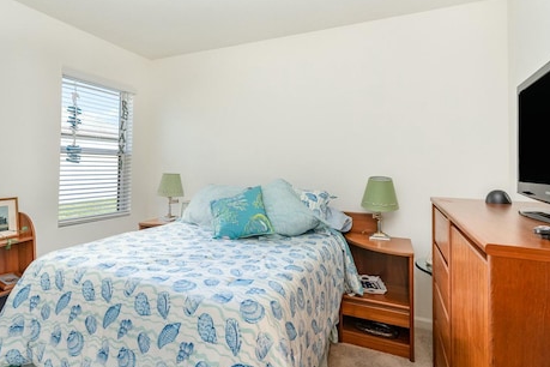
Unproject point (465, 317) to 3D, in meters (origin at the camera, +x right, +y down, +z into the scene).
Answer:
(0.58, 0.41, 1.10)

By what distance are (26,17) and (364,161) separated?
9.75ft

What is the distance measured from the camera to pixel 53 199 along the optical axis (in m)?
2.60

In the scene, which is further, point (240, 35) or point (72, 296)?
point (240, 35)

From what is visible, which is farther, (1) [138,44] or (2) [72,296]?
(1) [138,44]

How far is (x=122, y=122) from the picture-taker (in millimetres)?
3327

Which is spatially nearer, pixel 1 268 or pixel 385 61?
pixel 1 268

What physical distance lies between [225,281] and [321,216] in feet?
4.09

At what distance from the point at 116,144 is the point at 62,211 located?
35.5 inches

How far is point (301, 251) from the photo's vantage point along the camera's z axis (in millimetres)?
1954

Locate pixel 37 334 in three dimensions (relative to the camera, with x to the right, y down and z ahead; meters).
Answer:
(-1.08, 0.68, 1.37)

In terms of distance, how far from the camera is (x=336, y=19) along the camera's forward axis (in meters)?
2.71

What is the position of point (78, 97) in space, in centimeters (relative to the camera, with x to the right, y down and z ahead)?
(-184, -80, 279)

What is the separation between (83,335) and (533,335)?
149 cm

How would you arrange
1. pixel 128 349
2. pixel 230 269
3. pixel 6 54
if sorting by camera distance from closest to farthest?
pixel 128 349 < pixel 230 269 < pixel 6 54

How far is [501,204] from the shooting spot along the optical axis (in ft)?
5.58

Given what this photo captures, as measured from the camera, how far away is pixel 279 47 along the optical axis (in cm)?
307

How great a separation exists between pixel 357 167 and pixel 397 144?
0.35 meters

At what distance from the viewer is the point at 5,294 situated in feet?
6.56

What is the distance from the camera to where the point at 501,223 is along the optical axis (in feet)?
3.57

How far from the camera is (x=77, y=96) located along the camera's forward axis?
2774mm

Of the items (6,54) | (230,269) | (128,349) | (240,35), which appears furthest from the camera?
(240,35)

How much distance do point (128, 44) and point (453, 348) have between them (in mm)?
3488
